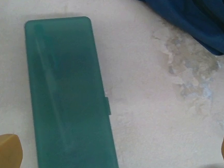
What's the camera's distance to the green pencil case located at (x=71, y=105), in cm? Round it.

Its depth is about 19 cm.

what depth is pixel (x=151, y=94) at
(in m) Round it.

I'd estimate 0.23 m.

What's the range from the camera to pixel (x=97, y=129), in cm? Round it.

About 19 cm.

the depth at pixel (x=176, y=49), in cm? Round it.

25 cm from the camera.

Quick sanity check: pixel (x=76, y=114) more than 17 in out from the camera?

no

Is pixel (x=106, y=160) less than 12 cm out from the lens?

no

